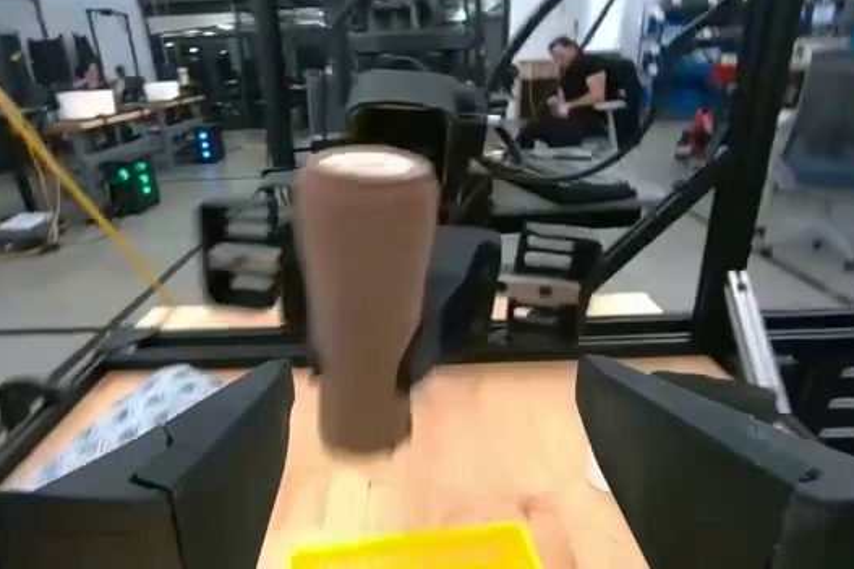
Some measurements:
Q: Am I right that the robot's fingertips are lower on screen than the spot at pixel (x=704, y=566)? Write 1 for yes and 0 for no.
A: 0
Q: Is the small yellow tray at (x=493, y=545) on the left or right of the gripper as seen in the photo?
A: right
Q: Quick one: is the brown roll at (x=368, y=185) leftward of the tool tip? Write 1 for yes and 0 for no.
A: 1
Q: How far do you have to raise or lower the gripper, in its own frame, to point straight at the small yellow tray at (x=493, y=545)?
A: down by 21.5 centimeters
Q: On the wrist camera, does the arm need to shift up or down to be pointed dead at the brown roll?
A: up
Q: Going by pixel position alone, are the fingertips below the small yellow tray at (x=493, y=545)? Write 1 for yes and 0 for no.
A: 0
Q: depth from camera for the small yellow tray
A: ~33.2 centimeters
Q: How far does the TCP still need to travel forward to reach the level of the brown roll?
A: ~4.5 centimeters
